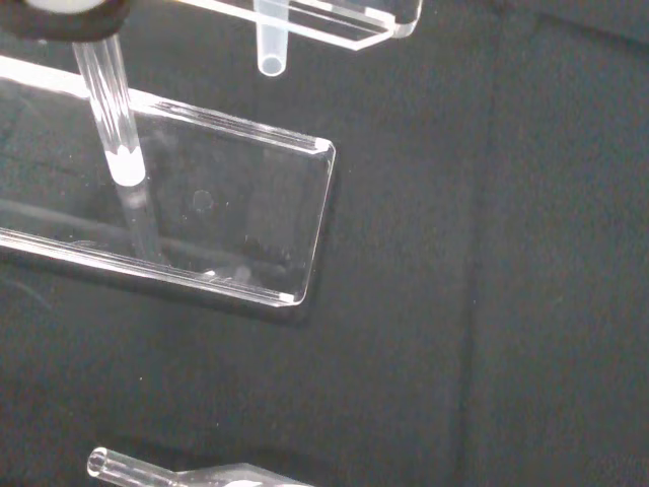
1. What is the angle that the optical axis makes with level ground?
65°.
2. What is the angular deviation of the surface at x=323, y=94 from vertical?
90°.
